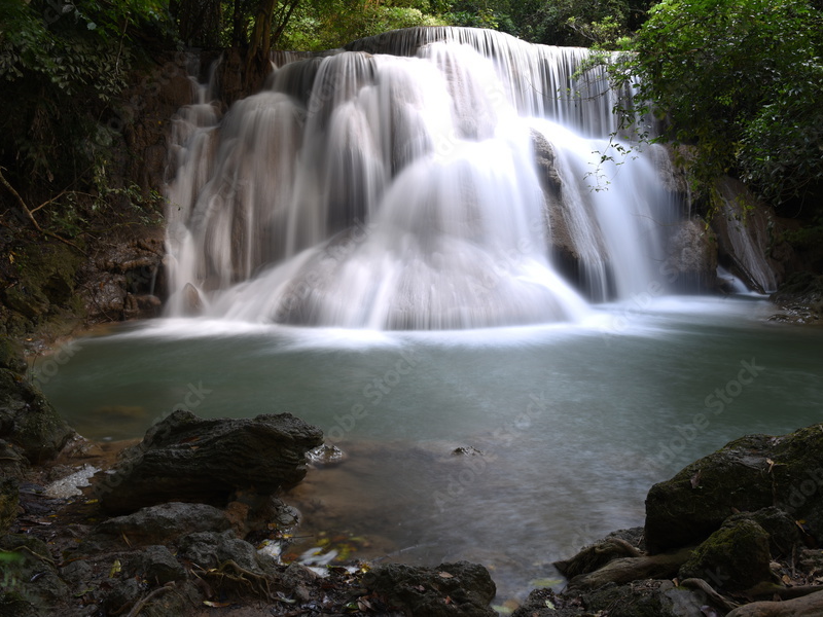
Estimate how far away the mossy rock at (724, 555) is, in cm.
262.3
